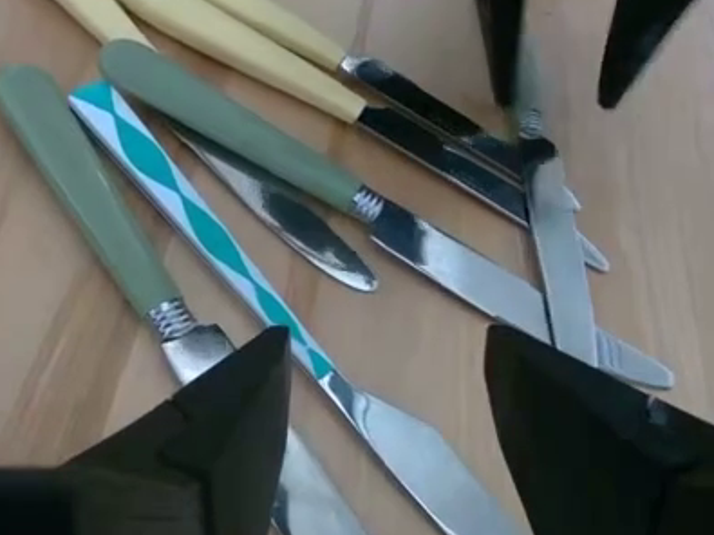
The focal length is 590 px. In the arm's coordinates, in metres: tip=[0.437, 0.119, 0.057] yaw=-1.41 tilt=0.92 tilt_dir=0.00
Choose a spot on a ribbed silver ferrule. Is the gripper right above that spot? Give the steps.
Ribbed silver ferrule: at (172, 319)
Spot straight below the gripper: (327, 428)
Error right in the picture ≈ -0.045 m
Error up in the picture ≈ 0.024 m
Picture right, in the arm's axes = (cos(yaw), sin(yaw)) = (cos(-1.41), sin(-1.41)) = (0.160, -0.987)
Picture up, in the arm's axes = (-sin(yaw), cos(yaw)) = (0.987, 0.160)
Move = error right × picture right + error up × picture up = -0.045 × (0.160, -0.987) + 0.024 × (0.987, 0.160) = (0.016, 0.048) m
Target = tip + move = (0.437, 0.119) + (0.016, 0.048) = (0.453, 0.167) m
Distance to move = √(0.016² + 0.048²) = 0.051 m
Lined up (within 0.02 m)? 0.051 ≥ 0.02, so no
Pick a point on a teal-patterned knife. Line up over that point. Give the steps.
Teal-patterned knife: at (413, 450)
Spot straight below the gripper: (327, 428)
Error right in the picture ≈ 0.024 m
Error up in the picture ≈ -0.005 m
Picture right, in the arm's axes = (cos(yaw), sin(yaw)) = (cos(-1.41), sin(-1.41)) = (0.160, -0.987)
Picture up, in the arm's axes = (-sin(yaw), cos(yaw)) = (0.987, 0.160)
Move = error right × picture right + error up × picture up = 0.024 × (0.160, -0.987) + (-0.005) × (0.987, 0.160) = (-0.001, -0.024) m
Target = tip + move = (0.437, 0.119) + (-0.001, -0.024) = (0.436, 0.095) m
Distance to move = √((-0.001)² + (-0.024)²) = 0.024 m
Lined up before moving (within 0.02 m)? 0.024 ≥ 0.02, so no
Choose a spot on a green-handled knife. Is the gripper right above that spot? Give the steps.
Green-handled knife: at (313, 517)
Spot straight below the gripper: (327, 428)
Error right in the picture ≈ -0.004 m
Error up in the picture ≈ -0.023 m
Picture right, in the arm's axes = (cos(yaw), sin(yaw)) = (cos(-1.41), sin(-1.41)) = (0.160, -0.987)
Picture up, in the arm's axes = (-sin(yaw), cos(yaw)) = (0.987, 0.160)
Move = error right × picture right + error up × picture up = -0.004 × (0.160, -0.987) + (-0.023) × (0.987, 0.160) = (-0.023, 0.000) m
Target = tip + move = (0.437, 0.119) + (-0.023, 0.000) = (0.414, 0.119) m
Distance to move = √((-0.023)² + 0.000²) = 0.023 m
Lined up (within 0.02 m)? 0.023 ≥ 0.02, so no
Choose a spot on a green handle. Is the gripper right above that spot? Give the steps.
Green handle: at (24, 89)
Spot straight below the gripper: (327, 428)
Error right in the picture ≈ -0.099 m
Error up in the picture ≈ 0.093 m
Picture right, in the arm's axes = (cos(yaw), sin(yaw)) = (cos(-1.41), sin(-1.41)) = (0.160, -0.987)
Picture up, in the arm's axes = (-sin(yaw), cos(yaw)) = (0.987, 0.160)
Move = error right × picture right + error up × picture up = -0.099 × (0.160, -0.987) + 0.093 × (0.987, 0.160) = (0.076, 0.113) m
Target = tip + move = (0.437, 0.119) + (0.076, 0.113) = (0.513, 0.232) m
Distance to move = √(0.076² + 0.113²) = 0.136 m
Lined up (within 0.02 m)? 0.136 ≥ 0.02, so no
